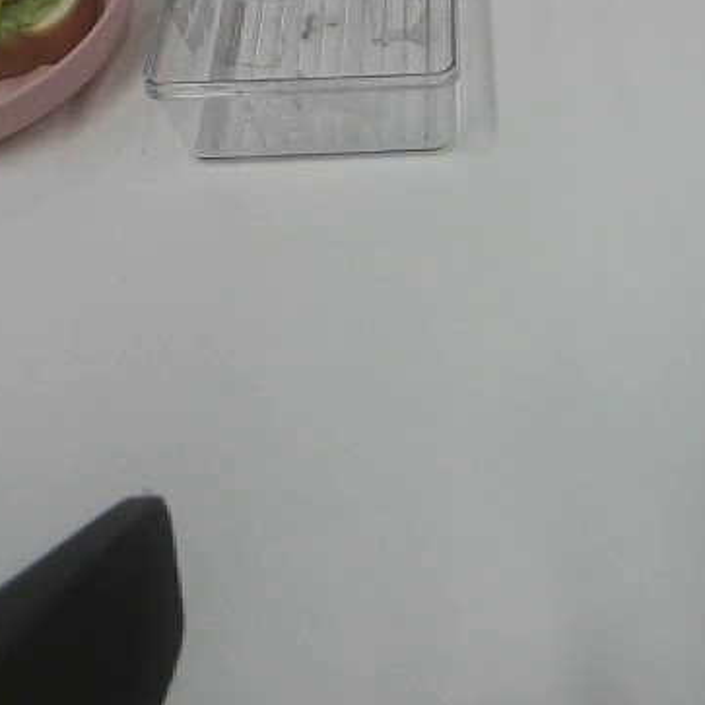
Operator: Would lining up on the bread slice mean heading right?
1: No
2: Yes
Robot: 1
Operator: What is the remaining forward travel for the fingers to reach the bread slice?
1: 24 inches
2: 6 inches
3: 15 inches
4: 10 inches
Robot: 3
